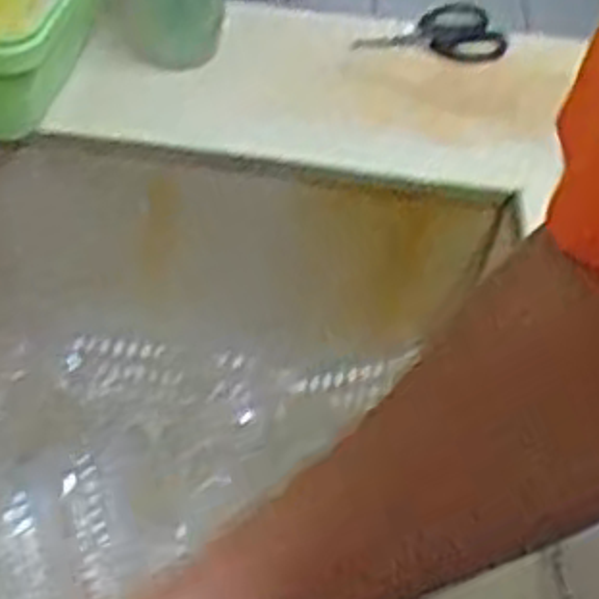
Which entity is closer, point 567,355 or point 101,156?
point 567,355

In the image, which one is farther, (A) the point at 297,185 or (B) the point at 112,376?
(B) the point at 112,376

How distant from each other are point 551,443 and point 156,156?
38.9cm

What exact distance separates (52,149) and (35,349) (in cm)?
16.4

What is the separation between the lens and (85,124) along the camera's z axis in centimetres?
73.9

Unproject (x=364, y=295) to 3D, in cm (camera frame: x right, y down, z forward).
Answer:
(4.5, -0.3, 82.9)

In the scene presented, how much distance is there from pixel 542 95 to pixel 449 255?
0.128 metres

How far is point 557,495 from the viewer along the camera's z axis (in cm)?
46.0

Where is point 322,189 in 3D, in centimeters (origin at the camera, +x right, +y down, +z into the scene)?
(1.5, -7.1, 76.3)

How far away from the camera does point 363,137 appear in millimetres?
783

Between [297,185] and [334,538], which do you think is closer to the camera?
[334,538]

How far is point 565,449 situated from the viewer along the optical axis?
17.96 inches

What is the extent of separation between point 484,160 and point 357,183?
0.083 metres

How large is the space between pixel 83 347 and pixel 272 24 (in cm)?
27.2

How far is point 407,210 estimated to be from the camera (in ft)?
2.520

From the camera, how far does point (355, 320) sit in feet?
2.770

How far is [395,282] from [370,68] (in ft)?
0.507

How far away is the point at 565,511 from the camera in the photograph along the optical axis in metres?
0.462

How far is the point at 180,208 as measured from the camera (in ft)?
2.661

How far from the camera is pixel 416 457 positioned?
0.453 meters

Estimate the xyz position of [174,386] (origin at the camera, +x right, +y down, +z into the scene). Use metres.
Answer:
(-0.091, 0.063, 0.861)

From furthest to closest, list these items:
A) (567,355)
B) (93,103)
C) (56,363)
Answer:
(56,363) → (93,103) → (567,355)

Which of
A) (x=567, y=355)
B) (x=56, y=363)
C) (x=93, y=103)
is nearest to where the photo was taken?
(x=567, y=355)
